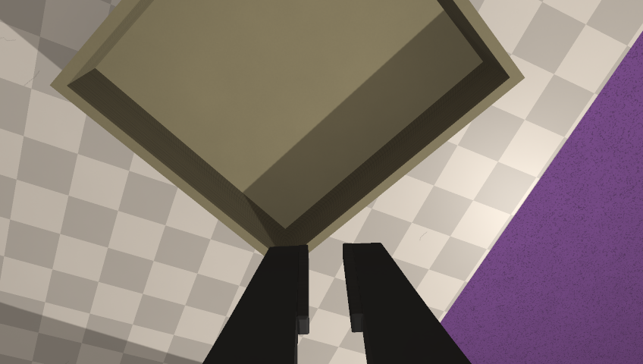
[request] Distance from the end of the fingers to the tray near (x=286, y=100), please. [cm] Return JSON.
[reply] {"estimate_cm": 15.3}
